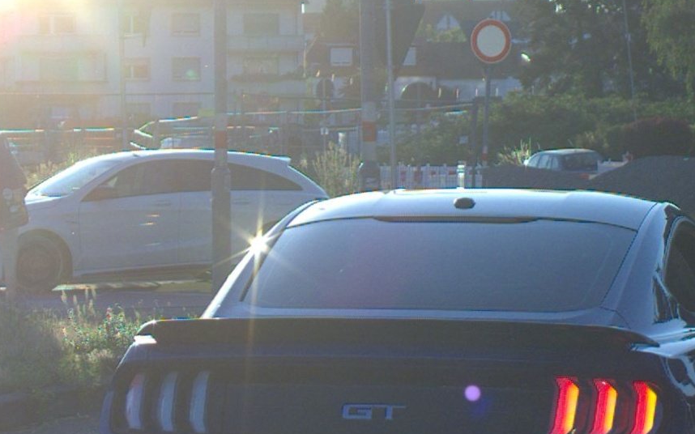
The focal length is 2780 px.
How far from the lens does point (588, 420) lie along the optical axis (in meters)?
7.02

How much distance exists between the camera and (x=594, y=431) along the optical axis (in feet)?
23.3

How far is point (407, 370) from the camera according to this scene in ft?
24.3

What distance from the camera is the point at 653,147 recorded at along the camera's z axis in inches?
2888

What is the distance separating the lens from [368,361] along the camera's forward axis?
746 cm

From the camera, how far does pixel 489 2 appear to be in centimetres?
3770

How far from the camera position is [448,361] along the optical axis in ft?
24.6

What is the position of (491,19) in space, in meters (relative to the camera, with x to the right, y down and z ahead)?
(1.93, -2.64, 37.31)

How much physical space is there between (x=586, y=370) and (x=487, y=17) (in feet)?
98.7

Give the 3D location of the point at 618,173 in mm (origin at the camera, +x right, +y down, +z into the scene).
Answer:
(7038, -1126, 72420)

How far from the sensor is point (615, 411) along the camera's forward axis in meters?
7.10

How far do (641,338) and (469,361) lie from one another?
599 mm

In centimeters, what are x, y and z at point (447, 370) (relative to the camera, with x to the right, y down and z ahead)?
(27, 41, 748)

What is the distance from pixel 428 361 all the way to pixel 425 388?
1.47 feet

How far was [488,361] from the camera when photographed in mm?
7438
